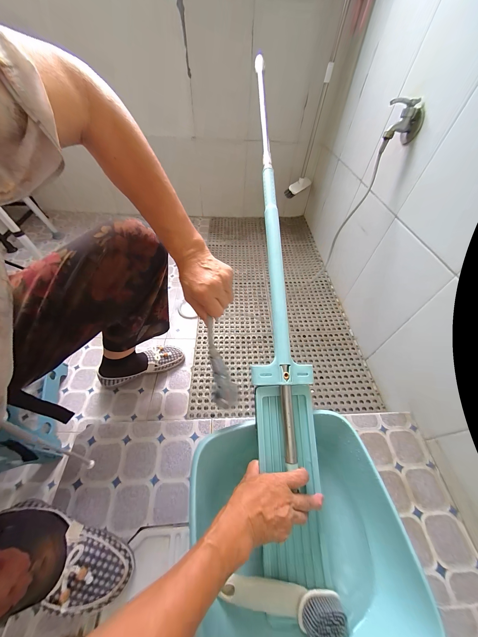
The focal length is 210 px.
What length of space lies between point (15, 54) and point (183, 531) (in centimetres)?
65.2

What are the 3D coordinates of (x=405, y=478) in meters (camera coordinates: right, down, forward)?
(0.360, 0.347, 0.458)

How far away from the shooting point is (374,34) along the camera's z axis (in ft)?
2.220

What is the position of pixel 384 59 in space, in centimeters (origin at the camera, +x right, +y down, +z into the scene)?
(46.6, -82.8, 67.6)

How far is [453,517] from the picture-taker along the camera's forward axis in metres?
0.422

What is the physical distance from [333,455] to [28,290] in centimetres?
62.2

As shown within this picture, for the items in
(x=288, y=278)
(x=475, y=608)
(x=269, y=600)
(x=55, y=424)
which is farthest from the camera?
(x=288, y=278)

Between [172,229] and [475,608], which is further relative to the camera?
[475,608]

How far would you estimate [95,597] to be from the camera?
321mm

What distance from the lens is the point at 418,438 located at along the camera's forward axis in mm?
504

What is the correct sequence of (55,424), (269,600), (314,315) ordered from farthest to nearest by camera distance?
(314,315) → (55,424) → (269,600)

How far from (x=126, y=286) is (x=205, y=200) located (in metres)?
1.232

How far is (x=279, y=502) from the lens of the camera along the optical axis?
1.018ft

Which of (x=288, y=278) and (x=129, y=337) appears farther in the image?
(x=288, y=278)

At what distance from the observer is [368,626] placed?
30.7 cm

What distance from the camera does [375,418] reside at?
0.522 m

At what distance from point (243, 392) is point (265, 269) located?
1.981 ft

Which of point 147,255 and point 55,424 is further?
point 55,424

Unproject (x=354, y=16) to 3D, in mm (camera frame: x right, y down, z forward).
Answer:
(422, -1099, 769)

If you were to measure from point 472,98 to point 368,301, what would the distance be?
0.502 metres

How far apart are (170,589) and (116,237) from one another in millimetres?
449

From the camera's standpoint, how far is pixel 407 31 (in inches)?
23.09

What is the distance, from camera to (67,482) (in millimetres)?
427
